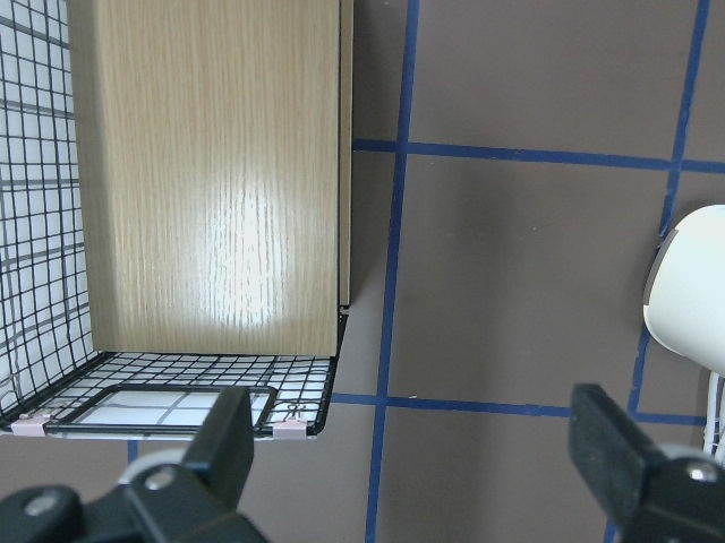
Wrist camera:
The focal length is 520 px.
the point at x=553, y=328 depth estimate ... 484mm
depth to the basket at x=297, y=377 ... 410mm
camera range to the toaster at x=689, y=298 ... 433mm
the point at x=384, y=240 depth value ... 473mm
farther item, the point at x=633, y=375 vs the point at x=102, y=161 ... The point at x=633, y=375
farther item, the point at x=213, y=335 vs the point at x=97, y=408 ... The point at x=213, y=335
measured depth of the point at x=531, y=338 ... 486mm
